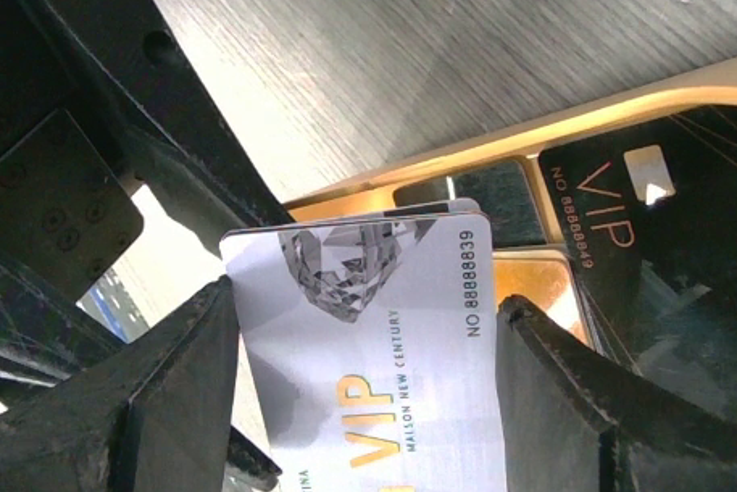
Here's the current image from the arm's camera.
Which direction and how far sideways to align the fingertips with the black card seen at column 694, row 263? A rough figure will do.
Right: 0.07 metres.

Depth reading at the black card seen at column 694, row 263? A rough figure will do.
0.14 metres.

